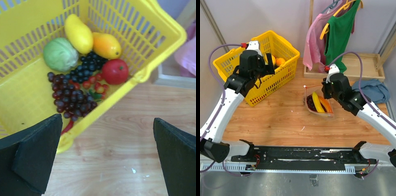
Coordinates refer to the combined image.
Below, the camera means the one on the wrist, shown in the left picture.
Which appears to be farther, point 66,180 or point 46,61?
point 46,61

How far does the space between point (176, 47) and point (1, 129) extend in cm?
45.1

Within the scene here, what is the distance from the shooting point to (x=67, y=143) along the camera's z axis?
0.724 ft

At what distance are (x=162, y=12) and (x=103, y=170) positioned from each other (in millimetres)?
407

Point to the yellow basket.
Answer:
(154, 57)

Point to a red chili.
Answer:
[68,126]

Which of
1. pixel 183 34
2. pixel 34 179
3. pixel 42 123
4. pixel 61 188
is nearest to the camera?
pixel 34 179

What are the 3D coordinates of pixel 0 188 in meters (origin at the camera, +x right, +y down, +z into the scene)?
(-0.043, 0.040, 0.072)

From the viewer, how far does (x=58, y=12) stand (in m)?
0.44

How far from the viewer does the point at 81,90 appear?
45.0cm

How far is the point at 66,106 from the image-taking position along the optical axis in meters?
0.44

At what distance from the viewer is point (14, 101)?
1.549ft

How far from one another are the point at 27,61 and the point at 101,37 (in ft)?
0.77

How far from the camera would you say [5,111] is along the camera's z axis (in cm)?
46.2

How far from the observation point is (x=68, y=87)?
45.4 cm

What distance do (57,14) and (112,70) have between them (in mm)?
212

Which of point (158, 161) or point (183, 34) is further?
point (158, 161)

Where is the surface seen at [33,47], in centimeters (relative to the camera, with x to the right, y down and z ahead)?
(-18.6, -14.6, 47.1)

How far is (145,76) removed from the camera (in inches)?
10.28
